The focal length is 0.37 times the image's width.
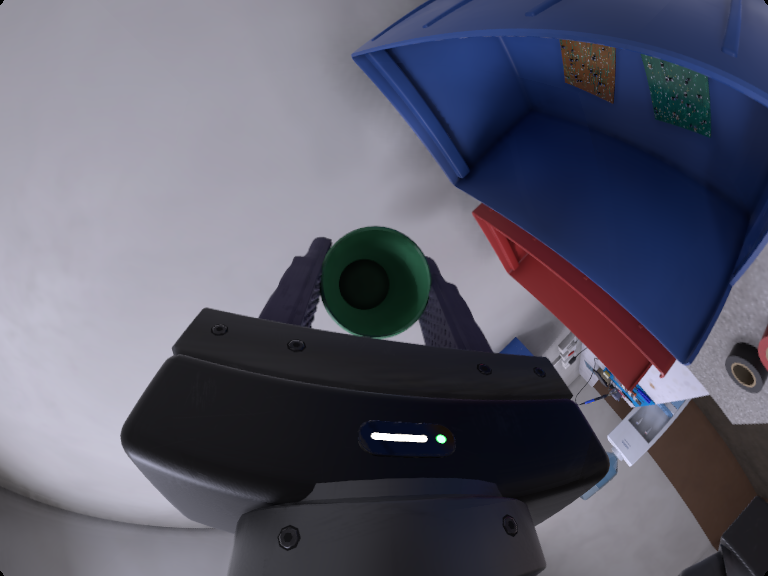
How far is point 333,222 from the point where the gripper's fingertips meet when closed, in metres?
0.10

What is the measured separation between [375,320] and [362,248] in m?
0.05

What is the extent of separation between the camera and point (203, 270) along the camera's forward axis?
9.14 inches

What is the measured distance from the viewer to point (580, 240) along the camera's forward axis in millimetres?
157

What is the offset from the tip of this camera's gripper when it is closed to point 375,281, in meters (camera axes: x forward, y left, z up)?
(0.041, -0.001, -0.011)

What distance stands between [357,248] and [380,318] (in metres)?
0.05

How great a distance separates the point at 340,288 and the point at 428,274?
95 mm

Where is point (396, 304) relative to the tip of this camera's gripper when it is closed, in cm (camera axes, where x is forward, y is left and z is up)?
(0.4, -1.6, -2.7)

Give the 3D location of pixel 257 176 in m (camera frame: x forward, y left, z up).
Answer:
(0.208, 0.104, 0.091)

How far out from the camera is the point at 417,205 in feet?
0.98

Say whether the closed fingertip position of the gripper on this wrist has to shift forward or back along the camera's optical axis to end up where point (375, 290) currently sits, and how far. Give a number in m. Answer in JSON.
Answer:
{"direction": "forward", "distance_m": 0.041}

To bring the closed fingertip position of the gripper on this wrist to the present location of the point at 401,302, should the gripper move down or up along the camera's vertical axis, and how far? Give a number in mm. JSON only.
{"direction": "down", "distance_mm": 25}

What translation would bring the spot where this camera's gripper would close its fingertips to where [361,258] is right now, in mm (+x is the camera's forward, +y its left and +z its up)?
(36, 10, 7)

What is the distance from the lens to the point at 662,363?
0.12 meters

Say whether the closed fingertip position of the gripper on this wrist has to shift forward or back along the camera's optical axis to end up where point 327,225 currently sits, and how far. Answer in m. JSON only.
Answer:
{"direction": "forward", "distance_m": 0.082}

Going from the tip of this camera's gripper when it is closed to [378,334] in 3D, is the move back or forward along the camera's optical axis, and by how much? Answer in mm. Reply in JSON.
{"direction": "back", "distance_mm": 41}

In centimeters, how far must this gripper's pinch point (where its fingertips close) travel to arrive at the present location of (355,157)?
11.4

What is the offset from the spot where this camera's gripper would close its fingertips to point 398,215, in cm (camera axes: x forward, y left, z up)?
(11.1, -2.3, 6.1)

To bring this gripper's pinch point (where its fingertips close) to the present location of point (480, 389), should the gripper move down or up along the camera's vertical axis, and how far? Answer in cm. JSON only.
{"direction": "down", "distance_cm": 4.1}

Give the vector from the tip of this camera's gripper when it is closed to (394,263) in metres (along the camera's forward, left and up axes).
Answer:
(0.009, -0.015, 0.001)
